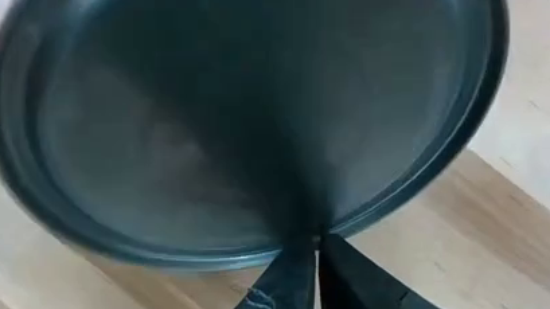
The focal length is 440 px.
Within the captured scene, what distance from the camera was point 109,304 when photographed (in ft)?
0.46

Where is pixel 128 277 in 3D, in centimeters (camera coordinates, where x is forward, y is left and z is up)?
(13.8, 4.7, -3.9)

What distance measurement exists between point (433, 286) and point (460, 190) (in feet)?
0.10

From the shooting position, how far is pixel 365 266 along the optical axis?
0.274 feet

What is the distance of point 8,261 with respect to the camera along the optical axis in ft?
0.47

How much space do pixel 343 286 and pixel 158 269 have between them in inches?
2.94

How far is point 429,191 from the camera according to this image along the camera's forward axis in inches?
4.87

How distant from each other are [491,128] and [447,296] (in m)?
0.05

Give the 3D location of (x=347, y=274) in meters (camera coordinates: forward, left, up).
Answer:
(0.080, -0.013, -0.022)

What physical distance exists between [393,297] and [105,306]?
0.10 m

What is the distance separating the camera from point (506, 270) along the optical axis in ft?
0.40

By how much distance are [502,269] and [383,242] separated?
1.34 inches

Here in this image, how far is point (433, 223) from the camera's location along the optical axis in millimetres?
124

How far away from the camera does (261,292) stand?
72 mm

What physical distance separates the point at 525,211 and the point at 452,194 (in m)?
0.02

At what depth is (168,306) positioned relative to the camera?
13.6cm

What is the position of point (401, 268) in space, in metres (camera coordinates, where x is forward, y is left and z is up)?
(0.126, -0.037, -0.033)

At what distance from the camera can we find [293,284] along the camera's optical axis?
0.247 feet
